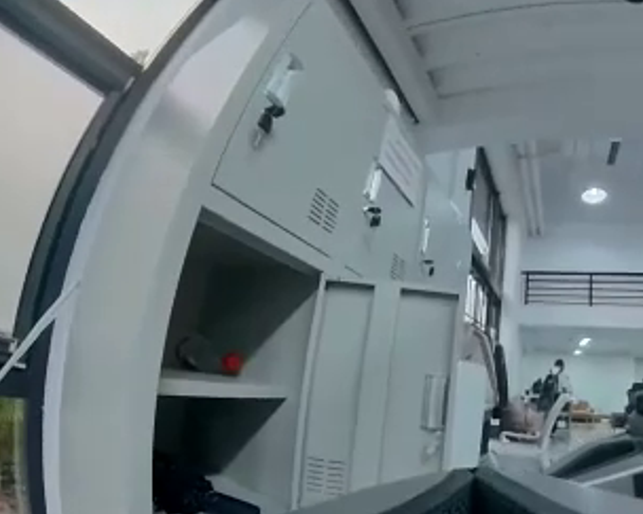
Which one is farther, camera-wise: point 398,60 or the locker at 237,417?
Answer: Point 398,60 is the more distant one.
How far is point 333,326 to the locker at 237,417?
Answer: roughly 30.2 cm
quick q: point 339,159 under 35 cm from the cam? (Y/N)
Answer: N
What is the depth value of point 396,415?
Answer: Roughly 49.2 cm from the viewpoint.
Out of point 449,94 and point 337,39, which one is the farther away?
Answer: Point 449,94 is farther.
At what distance from the camera does point 333,326 appear?
Answer: Estimated at 58.7 cm.
Depth estimate for point 303,159, please.
Answer: The depth is 58.7 cm.
